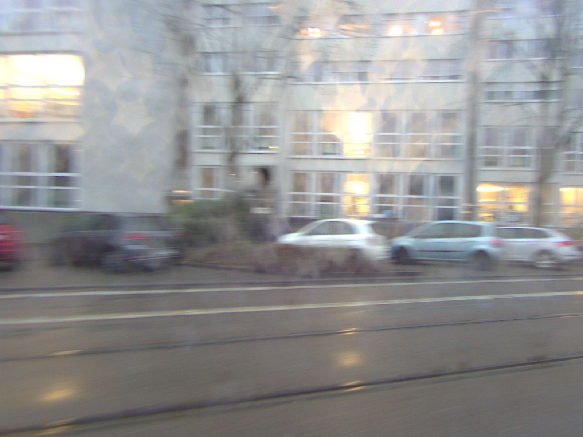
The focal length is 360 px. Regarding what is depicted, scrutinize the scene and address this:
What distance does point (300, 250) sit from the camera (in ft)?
31.8

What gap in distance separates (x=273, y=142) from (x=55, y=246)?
14.1 metres

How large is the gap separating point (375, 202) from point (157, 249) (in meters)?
15.8

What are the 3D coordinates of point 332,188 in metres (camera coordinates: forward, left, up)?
(27.68, -3.19, 2.23)

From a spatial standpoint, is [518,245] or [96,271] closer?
[96,271]

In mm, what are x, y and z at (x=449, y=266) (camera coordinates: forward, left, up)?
(11251, -5090, -1486)

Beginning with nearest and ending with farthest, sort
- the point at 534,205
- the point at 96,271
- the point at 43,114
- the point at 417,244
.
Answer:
1. the point at 96,271
2. the point at 417,244
3. the point at 534,205
4. the point at 43,114

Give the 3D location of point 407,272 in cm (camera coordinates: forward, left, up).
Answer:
(949, -315, -140)

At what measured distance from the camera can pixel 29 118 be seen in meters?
16.4

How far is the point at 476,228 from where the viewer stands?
1147 cm

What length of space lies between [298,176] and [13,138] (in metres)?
17.2

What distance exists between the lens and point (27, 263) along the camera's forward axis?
31.3ft

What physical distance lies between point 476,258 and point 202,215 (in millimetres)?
10653

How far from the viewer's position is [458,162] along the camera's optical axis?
21150 millimetres

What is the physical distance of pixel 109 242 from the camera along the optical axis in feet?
29.5

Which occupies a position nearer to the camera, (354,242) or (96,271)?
(96,271)

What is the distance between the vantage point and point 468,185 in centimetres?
2542

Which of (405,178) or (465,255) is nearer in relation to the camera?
(465,255)

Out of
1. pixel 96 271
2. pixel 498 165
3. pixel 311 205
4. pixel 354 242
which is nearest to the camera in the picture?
pixel 96 271

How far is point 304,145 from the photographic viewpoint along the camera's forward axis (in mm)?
27742

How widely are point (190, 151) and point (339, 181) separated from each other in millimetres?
9374

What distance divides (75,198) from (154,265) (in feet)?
28.6

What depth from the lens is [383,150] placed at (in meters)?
26.2
